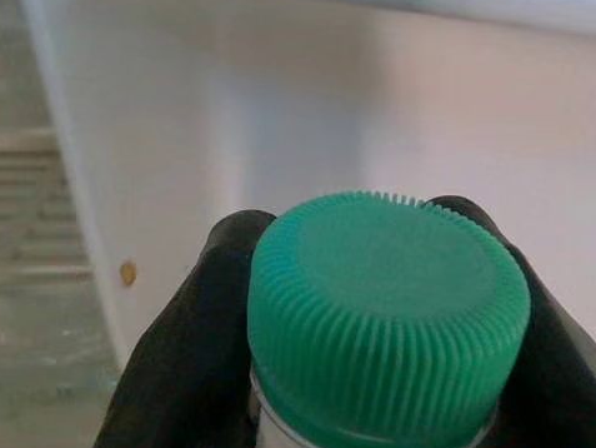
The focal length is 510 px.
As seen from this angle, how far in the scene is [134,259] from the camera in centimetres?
25.5

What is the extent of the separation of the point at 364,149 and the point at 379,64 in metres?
0.040

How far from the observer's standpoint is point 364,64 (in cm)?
18.7

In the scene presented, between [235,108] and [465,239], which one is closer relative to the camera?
[465,239]

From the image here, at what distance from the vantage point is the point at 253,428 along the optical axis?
2.56 inches

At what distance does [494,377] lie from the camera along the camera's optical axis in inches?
2.25

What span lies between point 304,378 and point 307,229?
19 mm

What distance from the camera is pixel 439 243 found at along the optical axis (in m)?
0.065

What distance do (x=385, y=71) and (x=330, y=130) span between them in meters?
0.039

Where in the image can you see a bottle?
(385,330)

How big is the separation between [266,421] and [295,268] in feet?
0.063

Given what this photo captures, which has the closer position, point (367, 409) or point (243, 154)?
point (367, 409)

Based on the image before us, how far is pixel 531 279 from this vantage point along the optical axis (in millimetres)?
67

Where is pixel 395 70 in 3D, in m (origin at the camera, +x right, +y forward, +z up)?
(0.036, 0.183, 0.056)

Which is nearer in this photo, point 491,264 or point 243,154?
point 491,264

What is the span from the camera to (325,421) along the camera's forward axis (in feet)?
0.189

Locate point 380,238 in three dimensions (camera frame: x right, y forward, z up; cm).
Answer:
(1.1, 6.5, -0.2)

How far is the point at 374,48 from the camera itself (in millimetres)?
179
